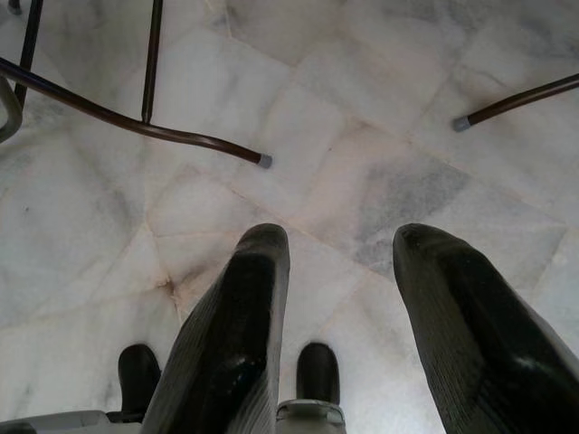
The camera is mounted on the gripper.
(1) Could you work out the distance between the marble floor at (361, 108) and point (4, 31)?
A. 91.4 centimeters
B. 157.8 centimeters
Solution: A
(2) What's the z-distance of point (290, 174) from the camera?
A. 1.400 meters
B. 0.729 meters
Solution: B
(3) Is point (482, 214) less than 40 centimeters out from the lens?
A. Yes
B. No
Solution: B
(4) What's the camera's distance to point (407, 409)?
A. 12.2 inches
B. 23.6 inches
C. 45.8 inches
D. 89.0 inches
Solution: B
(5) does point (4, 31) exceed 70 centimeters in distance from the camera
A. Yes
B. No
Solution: A
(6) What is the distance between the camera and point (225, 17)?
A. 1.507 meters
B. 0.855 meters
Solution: B
